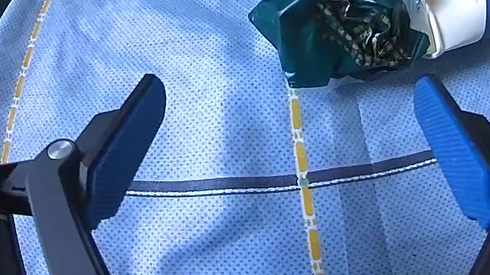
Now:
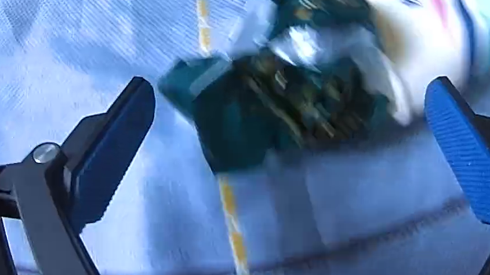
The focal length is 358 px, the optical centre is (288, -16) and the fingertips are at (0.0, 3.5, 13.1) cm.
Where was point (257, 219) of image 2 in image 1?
[318, 135]
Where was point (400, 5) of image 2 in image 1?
out of view
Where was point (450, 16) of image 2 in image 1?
out of view
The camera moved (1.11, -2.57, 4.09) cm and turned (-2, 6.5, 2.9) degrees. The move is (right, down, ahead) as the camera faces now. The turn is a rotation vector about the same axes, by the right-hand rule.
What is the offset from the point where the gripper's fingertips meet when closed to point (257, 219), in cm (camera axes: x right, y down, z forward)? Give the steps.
Match in image 1: (318, 135)
Lens distortion: too large to triangulate
Estimated depth ≈ 11.2 cm
Right of the camera ≈ -1.2 cm
Down from the camera ≈ 8.8 cm
Offset = (right, down, depth) - fingertips = (-1.2, 8.8, 11.2) - (0.0, 3.5, 13.1) = (-1.2, 5.3, -1.9) cm
Is that point where the fingertips would close? no
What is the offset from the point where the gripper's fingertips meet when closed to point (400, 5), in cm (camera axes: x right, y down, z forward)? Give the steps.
Match in image 1: out of view, so can't triangulate
Estimated depth ≈ 14.2 cm
Right of the camera ≈ 4.6 cm
Down from the camera ≈ 0.9 cm
Offset = (right, down, depth) - fingertips = (4.6, 0.9, 14.2) - (0.0, 3.5, 13.1) = (4.6, -2.6, 1.1) cm
Is that point where the fingertips would close? no
